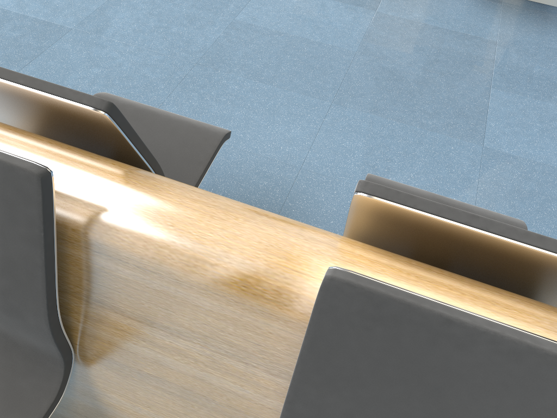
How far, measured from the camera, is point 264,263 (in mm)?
831

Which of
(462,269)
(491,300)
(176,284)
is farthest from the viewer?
(462,269)

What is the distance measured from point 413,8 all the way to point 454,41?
0.40 meters

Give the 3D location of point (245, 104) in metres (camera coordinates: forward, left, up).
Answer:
(2.32, 0.16, 0.50)

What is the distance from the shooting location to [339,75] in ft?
8.27

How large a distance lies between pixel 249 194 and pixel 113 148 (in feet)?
3.02

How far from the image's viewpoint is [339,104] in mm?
2368

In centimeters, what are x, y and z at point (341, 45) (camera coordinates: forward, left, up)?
(271, -36, 92)

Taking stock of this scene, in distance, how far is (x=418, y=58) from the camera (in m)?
2.68

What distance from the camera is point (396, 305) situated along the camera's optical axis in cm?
68

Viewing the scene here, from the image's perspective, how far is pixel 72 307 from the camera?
1.00m

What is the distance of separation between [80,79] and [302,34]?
4.02 ft

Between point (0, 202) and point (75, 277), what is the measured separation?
0.68 feet

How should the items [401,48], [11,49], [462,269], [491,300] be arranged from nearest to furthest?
[491,300] → [462,269] → [11,49] → [401,48]

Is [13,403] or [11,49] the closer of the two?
[13,403]

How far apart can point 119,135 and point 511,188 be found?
174cm

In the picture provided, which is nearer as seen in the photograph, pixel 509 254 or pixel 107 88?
pixel 509 254

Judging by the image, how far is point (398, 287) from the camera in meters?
0.69

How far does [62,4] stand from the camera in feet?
9.08

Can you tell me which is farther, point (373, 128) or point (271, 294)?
point (373, 128)

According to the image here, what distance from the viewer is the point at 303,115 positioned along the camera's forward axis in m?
2.30

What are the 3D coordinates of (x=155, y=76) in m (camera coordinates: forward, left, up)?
(2.41, 0.61, 0.66)

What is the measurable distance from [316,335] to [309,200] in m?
1.25
